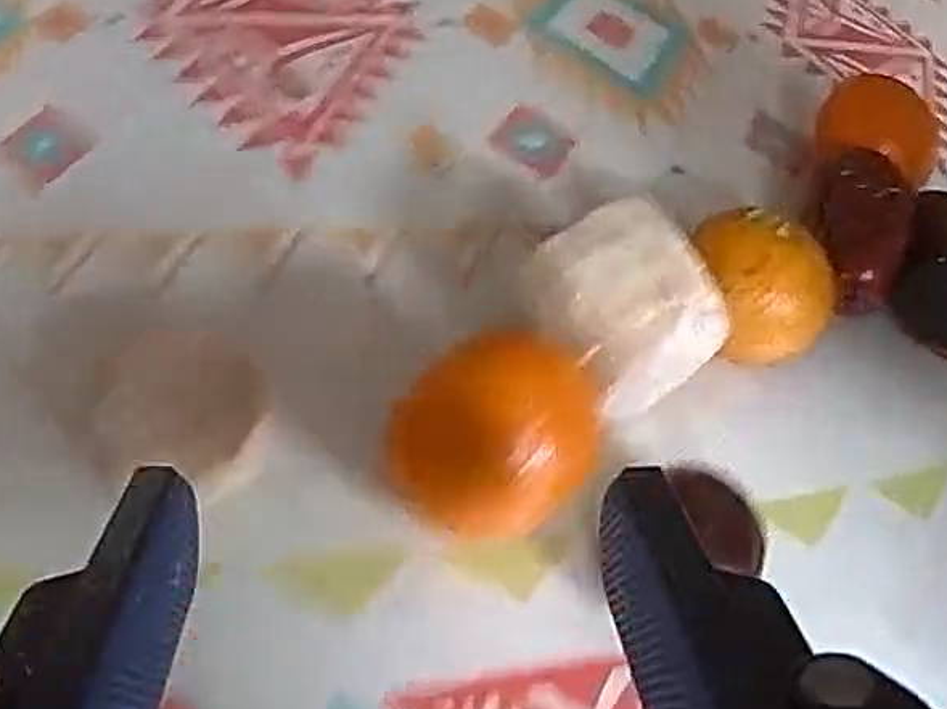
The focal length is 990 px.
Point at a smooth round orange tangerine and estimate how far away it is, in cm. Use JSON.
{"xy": [494, 431], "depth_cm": 14.5}
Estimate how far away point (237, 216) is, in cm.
20.6
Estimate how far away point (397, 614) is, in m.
0.156
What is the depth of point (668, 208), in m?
0.228
